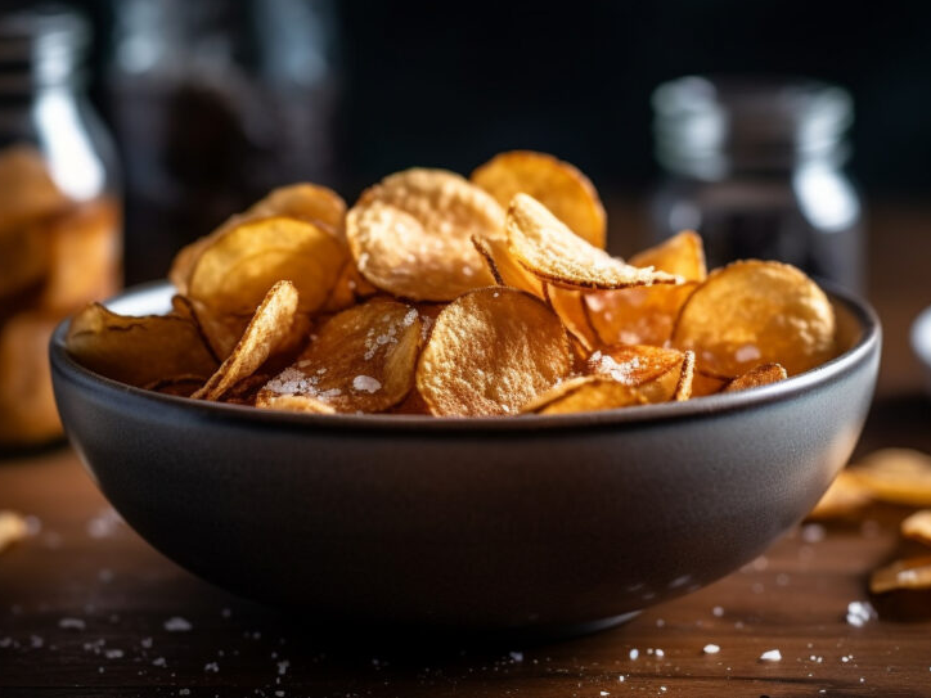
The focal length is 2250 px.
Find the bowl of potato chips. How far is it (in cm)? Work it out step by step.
Pixel: (466, 401)
Endpoints: (57, 401), (867, 409)
Span in the image = √((867 − 57)² + (409 − 401)²) = 810 px
True span ≈ 19.2 cm
Depth = focal length × true span / span in the image = 2250 × 19.2 / 810 = 53.3 cm
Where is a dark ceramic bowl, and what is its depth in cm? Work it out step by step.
Pixel: (467, 495)
Endpoints: (111, 495), (828, 482)
Span in the image = √((828 − 111)² + (495 − 482)²) = 717 px
True span ≈ 16.5 cm
Depth = focal length × true span / span in the image = 2250 × 16.5 / 717 = 51.8 cm
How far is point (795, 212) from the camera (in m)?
0.876
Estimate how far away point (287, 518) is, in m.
0.513
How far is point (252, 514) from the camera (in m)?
0.516
